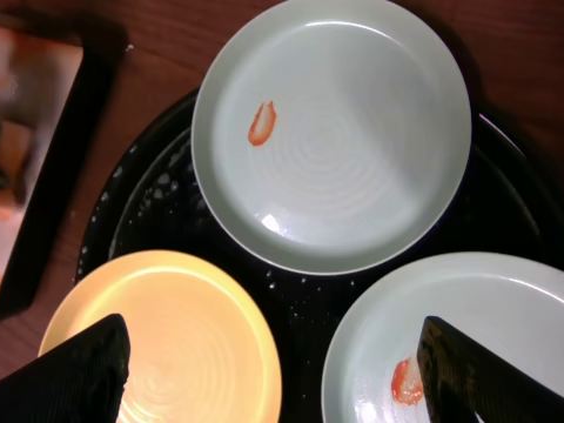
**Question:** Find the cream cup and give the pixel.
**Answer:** I can't tell, because I don't see any cream cup.

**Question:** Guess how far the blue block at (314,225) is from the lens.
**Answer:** I don't see the blue block anywhere in the frame.

**Question:** Locate a yellow plate and estimate the distance from the camera (meters).
**Answer:** (173,341), 0.287 m

